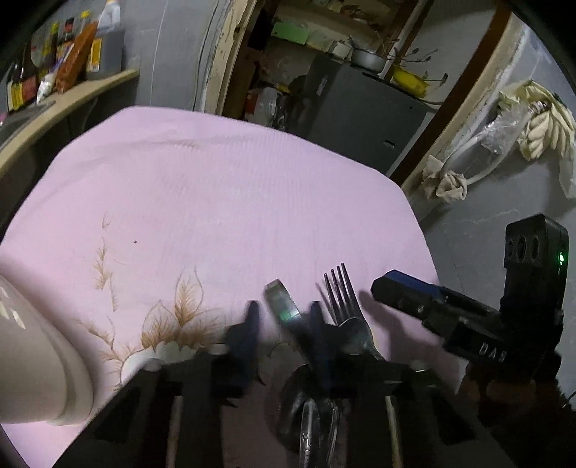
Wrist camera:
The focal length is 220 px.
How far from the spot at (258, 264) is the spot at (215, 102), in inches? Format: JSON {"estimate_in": 21.8}
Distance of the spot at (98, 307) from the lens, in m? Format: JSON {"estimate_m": 0.094}
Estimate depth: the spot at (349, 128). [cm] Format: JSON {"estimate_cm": 85.1}
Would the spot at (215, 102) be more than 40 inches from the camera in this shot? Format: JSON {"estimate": false}
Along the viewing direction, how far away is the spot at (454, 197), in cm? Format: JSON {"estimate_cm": 48.8}
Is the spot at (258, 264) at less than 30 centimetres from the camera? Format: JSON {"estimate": true}
